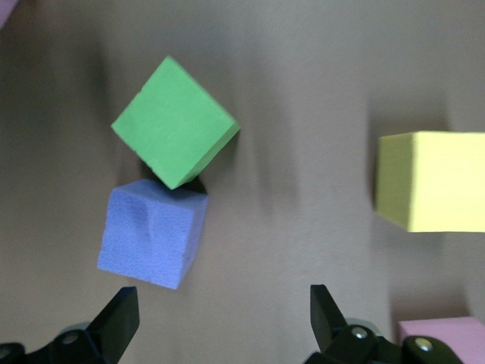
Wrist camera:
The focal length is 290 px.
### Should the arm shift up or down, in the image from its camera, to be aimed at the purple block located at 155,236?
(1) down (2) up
(2)

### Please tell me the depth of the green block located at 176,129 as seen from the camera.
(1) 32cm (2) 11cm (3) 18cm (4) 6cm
(3)

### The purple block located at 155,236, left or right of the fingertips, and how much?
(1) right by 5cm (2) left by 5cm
(2)

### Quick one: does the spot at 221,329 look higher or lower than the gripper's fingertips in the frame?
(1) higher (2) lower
(2)

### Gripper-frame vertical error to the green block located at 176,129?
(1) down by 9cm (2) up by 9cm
(2)

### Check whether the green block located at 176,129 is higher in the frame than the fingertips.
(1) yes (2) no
(1)

